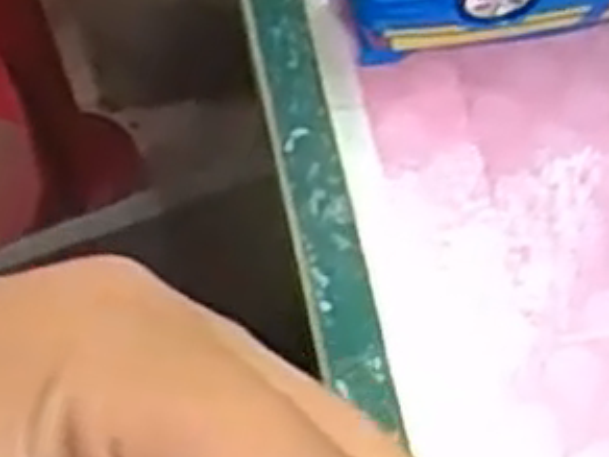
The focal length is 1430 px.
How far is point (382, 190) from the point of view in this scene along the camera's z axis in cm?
34.0

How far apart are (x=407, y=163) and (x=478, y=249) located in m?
0.028

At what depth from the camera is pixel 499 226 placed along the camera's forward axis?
335mm

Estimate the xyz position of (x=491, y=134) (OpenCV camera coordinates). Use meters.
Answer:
(0.046, -0.023, 0.349)

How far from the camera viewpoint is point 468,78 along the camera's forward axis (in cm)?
35.8

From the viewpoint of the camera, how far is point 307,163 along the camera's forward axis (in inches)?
13.48

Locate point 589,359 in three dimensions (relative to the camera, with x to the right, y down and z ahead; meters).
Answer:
(0.064, 0.029, 0.320)

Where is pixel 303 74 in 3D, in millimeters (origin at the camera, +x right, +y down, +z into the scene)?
(0, -38, 353)

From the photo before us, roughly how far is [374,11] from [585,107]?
6.3 cm

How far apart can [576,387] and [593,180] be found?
0.175ft

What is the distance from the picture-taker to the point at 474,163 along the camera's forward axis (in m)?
0.343

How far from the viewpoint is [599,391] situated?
1.038ft

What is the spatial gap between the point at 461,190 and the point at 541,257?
25 millimetres

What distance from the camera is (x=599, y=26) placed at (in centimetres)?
36.3

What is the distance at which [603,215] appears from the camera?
33.7 centimetres

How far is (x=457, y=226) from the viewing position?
1.098ft
